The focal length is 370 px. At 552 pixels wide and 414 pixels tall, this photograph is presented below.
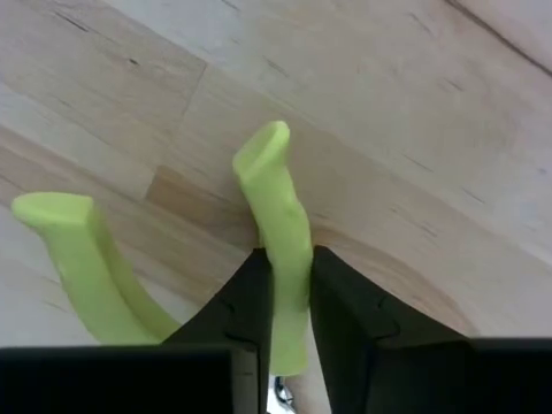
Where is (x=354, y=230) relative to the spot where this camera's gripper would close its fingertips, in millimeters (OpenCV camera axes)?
(18, -10, 6)

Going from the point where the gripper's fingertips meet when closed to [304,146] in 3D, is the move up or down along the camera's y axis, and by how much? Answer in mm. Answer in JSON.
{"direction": "up", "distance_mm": 34}

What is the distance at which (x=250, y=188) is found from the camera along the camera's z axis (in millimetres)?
97

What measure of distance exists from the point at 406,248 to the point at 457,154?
0.032 metres

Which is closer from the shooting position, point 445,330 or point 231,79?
point 445,330

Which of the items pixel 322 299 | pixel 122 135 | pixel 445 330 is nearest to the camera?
pixel 445 330

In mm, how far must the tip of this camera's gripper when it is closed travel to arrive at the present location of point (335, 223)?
18

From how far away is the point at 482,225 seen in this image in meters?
0.113

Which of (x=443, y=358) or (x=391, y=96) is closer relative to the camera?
(x=443, y=358)

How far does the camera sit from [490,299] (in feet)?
0.409

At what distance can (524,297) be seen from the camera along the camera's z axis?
12.3 cm

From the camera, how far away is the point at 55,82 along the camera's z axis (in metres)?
0.100

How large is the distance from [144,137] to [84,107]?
1.8cm

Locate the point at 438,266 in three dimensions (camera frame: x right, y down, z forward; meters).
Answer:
(0.051, 0.019, 0.120)

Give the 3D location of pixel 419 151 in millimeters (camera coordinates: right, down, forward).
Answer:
(39, -15, 104)

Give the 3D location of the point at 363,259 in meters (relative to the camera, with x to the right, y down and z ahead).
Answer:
(0.028, 0.017, 0.120)

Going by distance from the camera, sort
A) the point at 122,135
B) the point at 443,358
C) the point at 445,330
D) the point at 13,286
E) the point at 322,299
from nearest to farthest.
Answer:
the point at 443,358 → the point at 445,330 → the point at 322,299 → the point at 122,135 → the point at 13,286

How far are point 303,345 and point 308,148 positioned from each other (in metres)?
0.063

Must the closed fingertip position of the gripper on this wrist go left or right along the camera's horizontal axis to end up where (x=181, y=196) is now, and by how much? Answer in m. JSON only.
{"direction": "left", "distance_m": 0.035}

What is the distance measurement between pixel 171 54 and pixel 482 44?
0.077 metres

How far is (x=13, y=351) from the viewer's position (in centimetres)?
3.4

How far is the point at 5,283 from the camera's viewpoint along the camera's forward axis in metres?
0.133

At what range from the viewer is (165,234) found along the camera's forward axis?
0.391ft

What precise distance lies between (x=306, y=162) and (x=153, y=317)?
65mm

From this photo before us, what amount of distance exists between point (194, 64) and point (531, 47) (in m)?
0.083

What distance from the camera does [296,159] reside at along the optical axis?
106 mm

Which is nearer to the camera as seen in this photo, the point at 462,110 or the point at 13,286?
the point at 462,110
